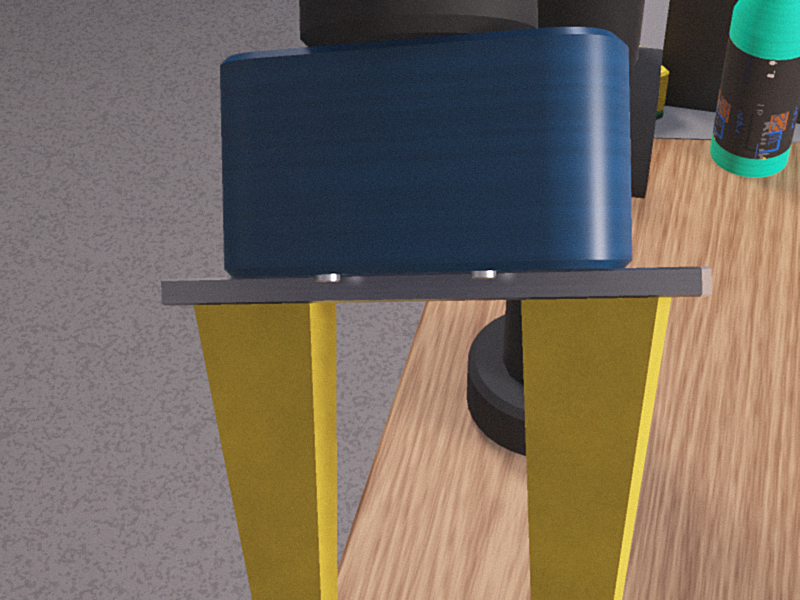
From the camera, how far is the surface at 328,401? Round it. Roughly 32 cm from the viewpoint.
Give me the depth of the surface at 573,526. Round it. It's 30 cm away.
Give me the range from the camera to the surface at 557,589. Round it. The depth is 30 cm.
Of the surface at 242,133 and the surface at 481,374, which sits deeper in the scene? I think the surface at 481,374.
Is the surface at 691,26 more distant from the camera than 51 cm? yes
What distance separates the surface at 734,573 from the camera? Round it. It's roughly 73 cm from the lens.
how far away is the surface at 242,133 from the surface at 573,526
Round it. Around 11 cm, point to point.
Say how far the surface at 691,26 is from the surface at 557,589. Round it. Looks like 73 cm.
